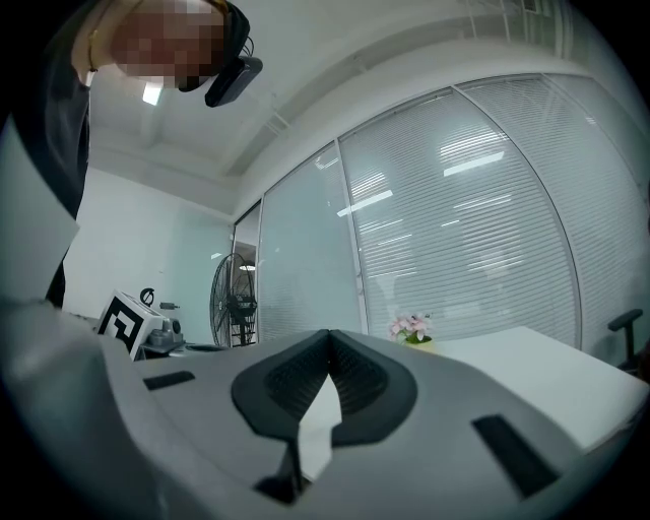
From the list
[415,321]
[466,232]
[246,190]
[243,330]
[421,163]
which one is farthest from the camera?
[246,190]

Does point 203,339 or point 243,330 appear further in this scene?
point 203,339

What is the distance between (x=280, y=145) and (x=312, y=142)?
2.393ft

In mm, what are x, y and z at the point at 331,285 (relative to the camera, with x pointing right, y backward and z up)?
(23, -929, -176)

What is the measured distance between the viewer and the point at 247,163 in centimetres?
232.0

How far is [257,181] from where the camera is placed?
192.3 centimetres

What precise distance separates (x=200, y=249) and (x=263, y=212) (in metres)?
1.079

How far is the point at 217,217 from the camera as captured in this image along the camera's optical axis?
6.643 feet

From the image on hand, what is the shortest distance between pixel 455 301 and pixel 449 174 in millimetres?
627

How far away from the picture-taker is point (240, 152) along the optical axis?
77.05 inches

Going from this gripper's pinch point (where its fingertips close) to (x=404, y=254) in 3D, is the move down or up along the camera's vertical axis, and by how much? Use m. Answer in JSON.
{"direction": "up", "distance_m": 0.067}

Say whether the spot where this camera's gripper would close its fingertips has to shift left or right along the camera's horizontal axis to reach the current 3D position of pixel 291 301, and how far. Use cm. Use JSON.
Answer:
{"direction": "left", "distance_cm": 26.2}

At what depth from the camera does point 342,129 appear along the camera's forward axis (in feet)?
3.648

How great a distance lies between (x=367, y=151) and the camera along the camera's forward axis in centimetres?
95.1

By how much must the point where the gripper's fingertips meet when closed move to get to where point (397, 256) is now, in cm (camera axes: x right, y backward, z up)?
(35.5, -62.1, 5.7)

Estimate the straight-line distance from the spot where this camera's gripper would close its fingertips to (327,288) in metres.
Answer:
0.848

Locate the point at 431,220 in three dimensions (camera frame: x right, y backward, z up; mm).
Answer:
(499, -651, 176)

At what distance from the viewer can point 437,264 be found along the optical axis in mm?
608

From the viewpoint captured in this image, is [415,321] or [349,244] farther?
[349,244]

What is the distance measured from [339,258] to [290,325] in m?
0.632

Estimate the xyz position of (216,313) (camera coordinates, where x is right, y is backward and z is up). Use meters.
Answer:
(-0.931, -1.080, -0.471)

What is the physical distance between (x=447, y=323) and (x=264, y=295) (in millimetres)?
1360

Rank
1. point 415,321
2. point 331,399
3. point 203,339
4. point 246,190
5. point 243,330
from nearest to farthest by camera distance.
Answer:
point 331,399, point 415,321, point 243,330, point 203,339, point 246,190

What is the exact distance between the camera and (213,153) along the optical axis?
2.012m

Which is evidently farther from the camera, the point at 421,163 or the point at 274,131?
the point at 274,131

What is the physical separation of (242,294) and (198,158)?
8.998ft

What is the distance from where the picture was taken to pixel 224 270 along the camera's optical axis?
1081mm
